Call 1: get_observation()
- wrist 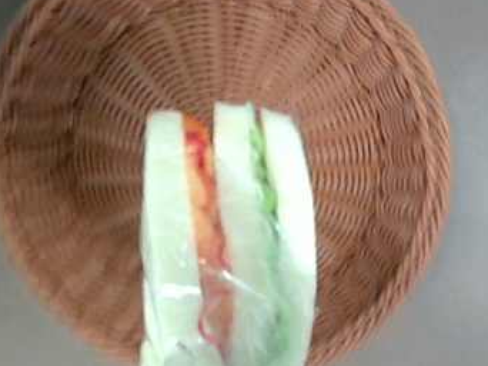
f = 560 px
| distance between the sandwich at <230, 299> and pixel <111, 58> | 286 millimetres |
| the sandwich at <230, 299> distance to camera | 130 millimetres |
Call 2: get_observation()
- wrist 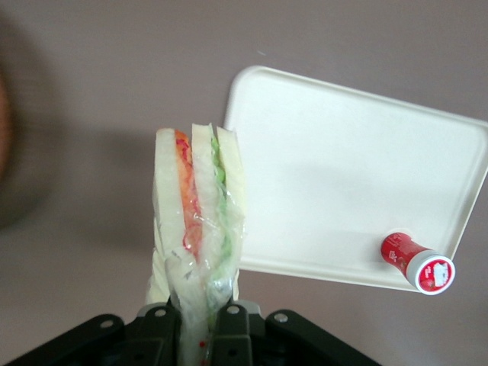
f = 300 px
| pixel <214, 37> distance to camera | 351 millimetres |
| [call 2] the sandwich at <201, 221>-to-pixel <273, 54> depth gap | 229 millimetres |
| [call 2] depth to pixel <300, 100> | 377 millimetres |
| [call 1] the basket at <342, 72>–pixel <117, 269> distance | 208 millimetres |
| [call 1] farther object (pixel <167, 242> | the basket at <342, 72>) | the basket at <342, 72> |
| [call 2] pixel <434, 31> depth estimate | 376 millimetres |
